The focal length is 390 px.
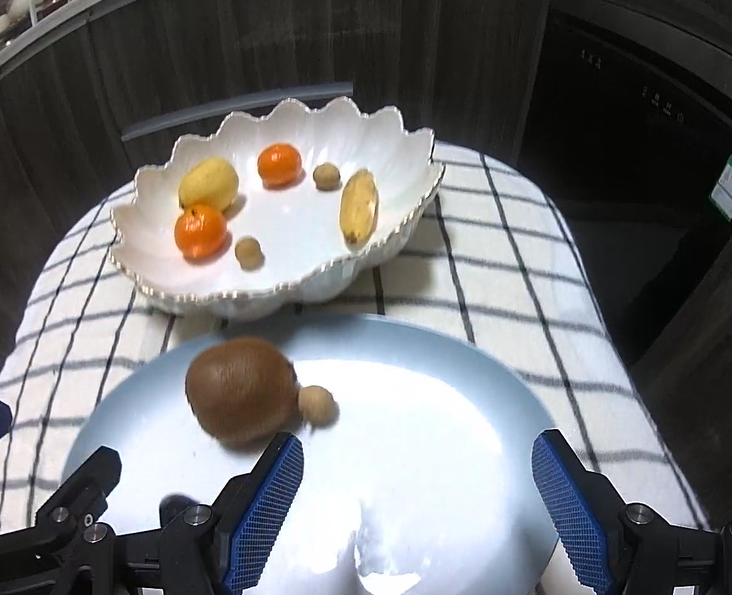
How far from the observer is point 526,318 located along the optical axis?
0.27 m

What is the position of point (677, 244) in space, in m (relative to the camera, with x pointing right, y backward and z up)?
(0.400, -0.383, 0.081)

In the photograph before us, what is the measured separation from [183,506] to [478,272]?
0.872 feet

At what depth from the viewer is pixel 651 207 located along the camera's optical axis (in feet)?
1.41

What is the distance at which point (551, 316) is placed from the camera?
0.880 feet

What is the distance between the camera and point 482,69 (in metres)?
0.74

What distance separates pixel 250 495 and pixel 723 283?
494 millimetres

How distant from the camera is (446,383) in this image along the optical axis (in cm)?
22.7

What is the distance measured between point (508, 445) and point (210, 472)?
177 millimetres

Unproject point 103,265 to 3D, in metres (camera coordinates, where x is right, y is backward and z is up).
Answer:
(-0.282, -0.346, 0.040)

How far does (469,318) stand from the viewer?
0.27 m

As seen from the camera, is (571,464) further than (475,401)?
No

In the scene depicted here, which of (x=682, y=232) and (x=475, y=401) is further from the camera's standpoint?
(x=682, y=232)

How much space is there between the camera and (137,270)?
259mm

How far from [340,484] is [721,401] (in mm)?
448

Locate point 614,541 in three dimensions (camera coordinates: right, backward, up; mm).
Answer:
(50, -56, -50)

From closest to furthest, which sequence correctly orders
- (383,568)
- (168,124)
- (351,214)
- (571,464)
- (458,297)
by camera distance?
(571,464) → (383,568) → (458,297) → (351,214) → (168,124)

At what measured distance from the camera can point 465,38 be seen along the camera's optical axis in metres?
0.68

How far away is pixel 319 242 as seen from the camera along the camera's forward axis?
0.33 meters

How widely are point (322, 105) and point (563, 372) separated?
782mm

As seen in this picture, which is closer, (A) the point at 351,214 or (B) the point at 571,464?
(B) the point at 571,464

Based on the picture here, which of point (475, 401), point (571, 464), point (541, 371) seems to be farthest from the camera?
point (541, 371)

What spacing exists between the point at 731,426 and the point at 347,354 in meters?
0.45
